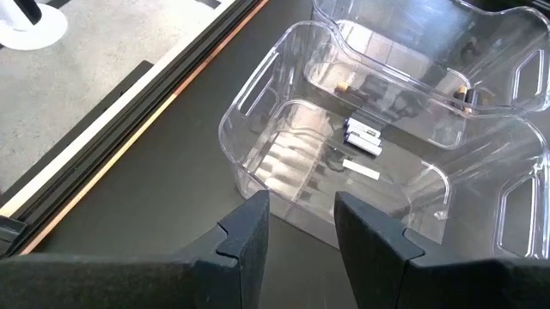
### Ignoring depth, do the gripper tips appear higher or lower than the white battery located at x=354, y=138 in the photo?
lower

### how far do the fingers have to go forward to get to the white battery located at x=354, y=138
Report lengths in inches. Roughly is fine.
8

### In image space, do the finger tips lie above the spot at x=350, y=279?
yes

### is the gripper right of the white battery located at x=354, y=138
no

